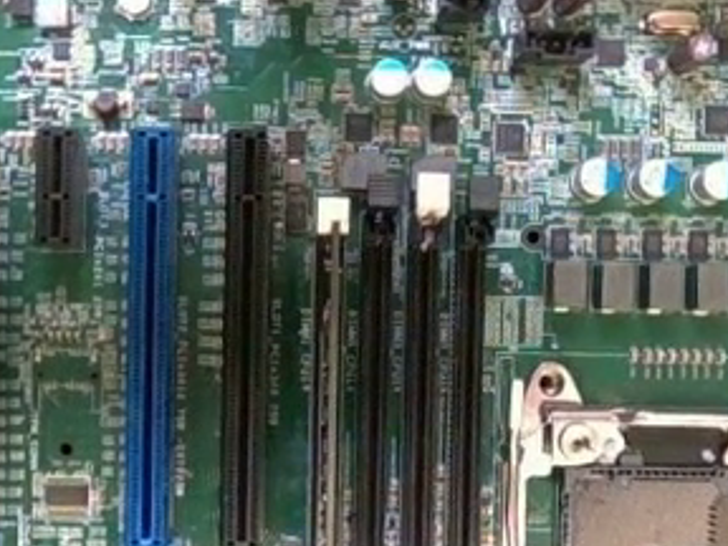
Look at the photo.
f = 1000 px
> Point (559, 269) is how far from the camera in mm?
220mm
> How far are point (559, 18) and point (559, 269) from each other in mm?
56mm
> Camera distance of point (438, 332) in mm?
222mm
